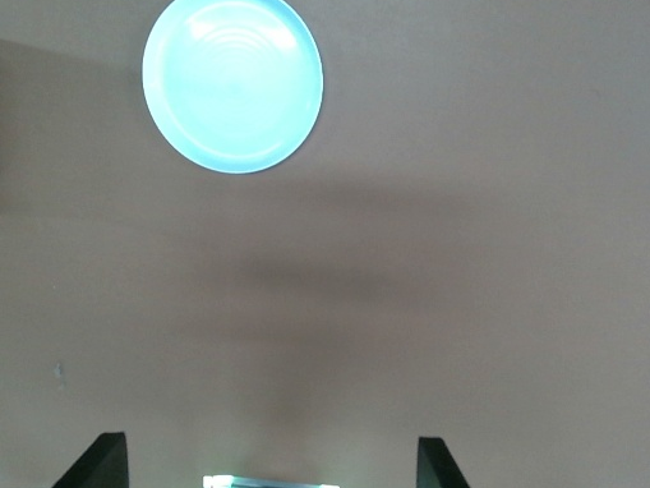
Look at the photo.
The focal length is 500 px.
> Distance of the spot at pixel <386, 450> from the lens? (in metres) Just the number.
0.679
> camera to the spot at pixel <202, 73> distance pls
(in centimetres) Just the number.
52.4
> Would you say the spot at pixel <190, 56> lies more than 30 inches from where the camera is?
no
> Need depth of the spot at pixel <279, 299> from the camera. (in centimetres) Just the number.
60.6
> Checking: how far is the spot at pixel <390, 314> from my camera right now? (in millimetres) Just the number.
614
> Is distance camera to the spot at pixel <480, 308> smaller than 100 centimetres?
yes
